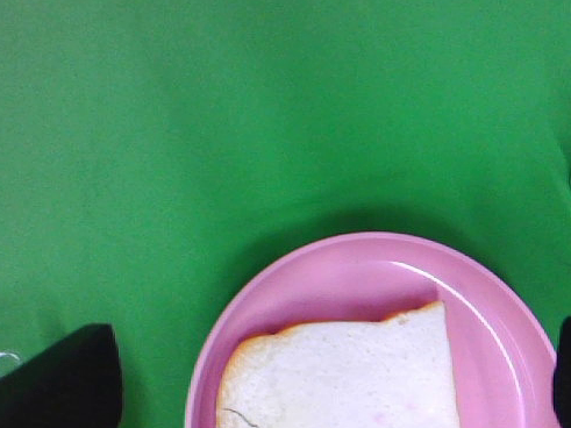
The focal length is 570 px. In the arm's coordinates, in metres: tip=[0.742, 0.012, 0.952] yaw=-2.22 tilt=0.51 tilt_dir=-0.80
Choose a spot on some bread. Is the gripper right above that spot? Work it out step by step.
Bread: at (337, 422)
Spot straight below the gripper: (296, 317)
Error right in the image ≈ 0.023 m
Error up in the image ≈ -0.055 m
Image right, in the arm's axes = (cos(yaw), sin(yaw)) = (cos(-2.22), sin(-2.22)) = (-0.605, -0.797)
Image up, in the arm's axes = (-sin(yaw), cos(yaw)) = (0.797, -0.605)
Move = error right × image right + error up × image up = 0.023 × (-0.605, -0.797) + (-0.055) × (0.797, -0.605) = (-0.058, 0.015) m
Goal = tip + move = (0.742, 0.012) + (-0.058, 0.015) = (0.684, 0.027) m
Distance to move = √((-0.058)² + 0.015²) = 0.060 m
Lined up (within 0.02 m)? 0.060 ≥ 0.02, so no
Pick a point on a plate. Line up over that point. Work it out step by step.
Plate: at (364, 276)
Spot straight below the gripper: (296, 317)
Error right in the image ≈ 0.040 m
Error up in the image ≈ 0.024 m
Image right, in the arm's axes = (cos(yaw), sin(yaw)) = (cos(-2.22), sin(-2.22)) = (-0.605, -0.797)
Image up, in the arm's axes = (-sin(yaw), cos(yaw)) = (0.797, -0.605)
Move = error right × image right + error up × image up = 0.040 × (-0.605, -0.797) + 0.024 × (0.797, -0.605) = (-0.005, -0.046) m
Goal = tip + move = (0.742, 0.012) + (-0.005, -0.046) = (0.737, -0.034) m
Distance to move = √((-0.005)² + (-0.046)²) = 0.046 m
Lined up before the move (within 0.02 m)? 0.046 ≥ 0.02, so no
